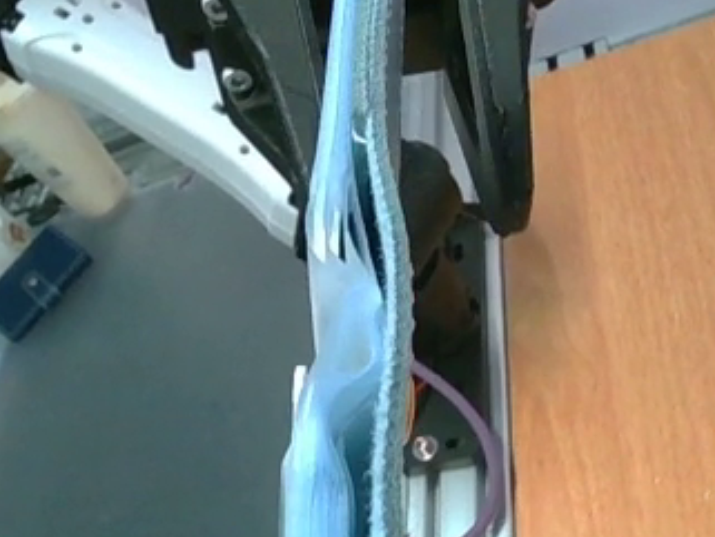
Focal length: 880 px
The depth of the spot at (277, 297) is 26 in.
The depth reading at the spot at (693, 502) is 17 in.
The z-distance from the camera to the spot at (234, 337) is 26 in.
